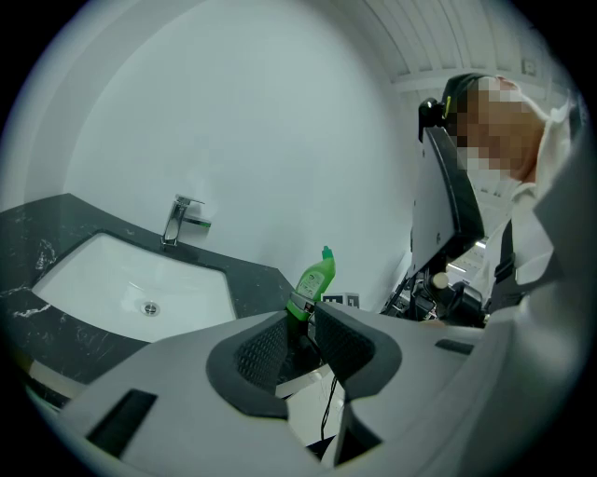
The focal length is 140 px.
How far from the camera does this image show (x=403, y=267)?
2746 mm

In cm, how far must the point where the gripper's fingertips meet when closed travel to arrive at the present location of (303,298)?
30.6

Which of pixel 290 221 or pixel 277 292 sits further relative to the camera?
pixel 290 221

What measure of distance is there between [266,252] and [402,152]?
1645mm

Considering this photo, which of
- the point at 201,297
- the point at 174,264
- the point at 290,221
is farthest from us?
the point at 290,221

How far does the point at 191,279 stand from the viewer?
1.109 ft

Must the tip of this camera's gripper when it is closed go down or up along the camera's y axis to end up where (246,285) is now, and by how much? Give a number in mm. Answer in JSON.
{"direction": "down", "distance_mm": 111}

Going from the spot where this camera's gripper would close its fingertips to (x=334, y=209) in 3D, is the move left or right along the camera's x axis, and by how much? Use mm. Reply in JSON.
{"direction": "right", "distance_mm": 203}

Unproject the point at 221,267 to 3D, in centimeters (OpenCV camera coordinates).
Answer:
(-27.8, 11.2, 45.7)

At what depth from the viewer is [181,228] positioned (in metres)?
0.433

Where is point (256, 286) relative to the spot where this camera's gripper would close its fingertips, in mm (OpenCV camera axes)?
(-158, 122, 356)

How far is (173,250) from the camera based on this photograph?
37.6 cm

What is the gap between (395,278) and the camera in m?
2.628

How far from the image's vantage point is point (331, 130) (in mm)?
642

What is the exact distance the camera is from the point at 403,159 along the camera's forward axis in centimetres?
120.8

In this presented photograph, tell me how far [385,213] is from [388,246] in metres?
0.572

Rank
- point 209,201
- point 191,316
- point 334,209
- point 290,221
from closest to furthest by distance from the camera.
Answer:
point 191,316 < point 209,201 < point 290,221 < point 334,209

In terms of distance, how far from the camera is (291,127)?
530 mm

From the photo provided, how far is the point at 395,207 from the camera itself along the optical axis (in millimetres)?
1408

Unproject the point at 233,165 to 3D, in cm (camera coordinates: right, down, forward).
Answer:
(-24.9, -26.9, 47.0)

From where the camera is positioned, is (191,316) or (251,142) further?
(251,142)

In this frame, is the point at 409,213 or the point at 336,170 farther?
the point at 409,213

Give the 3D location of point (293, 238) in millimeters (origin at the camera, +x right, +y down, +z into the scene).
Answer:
(-35, 13, 745)

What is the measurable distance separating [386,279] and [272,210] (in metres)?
2.401

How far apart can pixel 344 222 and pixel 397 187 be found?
0.925 meters

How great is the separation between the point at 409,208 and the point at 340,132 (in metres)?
1.713

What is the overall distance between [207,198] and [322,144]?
23.36 inches
